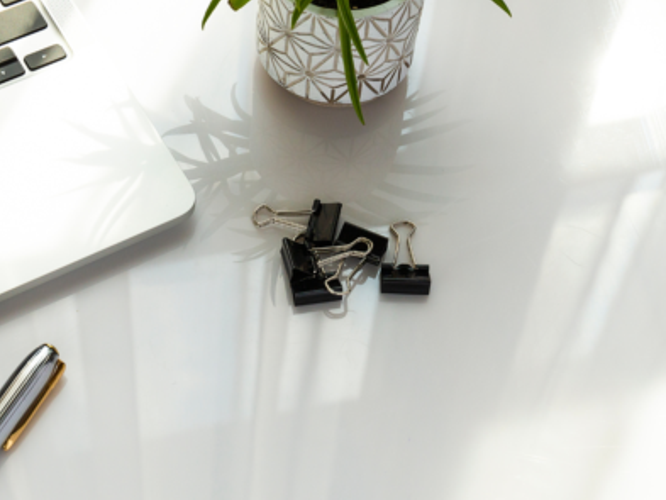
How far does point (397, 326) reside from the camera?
541 millimetres

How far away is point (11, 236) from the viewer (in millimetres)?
521

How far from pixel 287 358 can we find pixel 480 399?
0.11m

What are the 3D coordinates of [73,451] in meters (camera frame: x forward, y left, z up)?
(0.49, 0.14, -0.11)

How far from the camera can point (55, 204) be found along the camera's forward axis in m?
0.54

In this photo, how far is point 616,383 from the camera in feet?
1.78

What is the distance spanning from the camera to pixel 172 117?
0.61m

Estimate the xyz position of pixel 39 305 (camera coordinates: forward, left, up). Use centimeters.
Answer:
(53, 18, -3)

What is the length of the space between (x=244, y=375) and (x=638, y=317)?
0.24 meters

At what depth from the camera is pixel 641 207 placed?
600mm

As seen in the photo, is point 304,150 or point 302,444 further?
point 304,150

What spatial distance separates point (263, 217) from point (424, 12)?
0.69 ft

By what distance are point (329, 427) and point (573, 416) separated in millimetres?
142

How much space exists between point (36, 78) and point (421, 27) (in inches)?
10.7

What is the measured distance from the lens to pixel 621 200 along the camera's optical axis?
60cm

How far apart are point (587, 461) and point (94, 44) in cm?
40

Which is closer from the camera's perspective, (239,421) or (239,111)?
(239,421)

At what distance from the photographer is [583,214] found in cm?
59

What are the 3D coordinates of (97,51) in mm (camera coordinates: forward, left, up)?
(582, 154, 130)

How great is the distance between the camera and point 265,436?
0.51 metres

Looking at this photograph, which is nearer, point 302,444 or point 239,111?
point 302,444
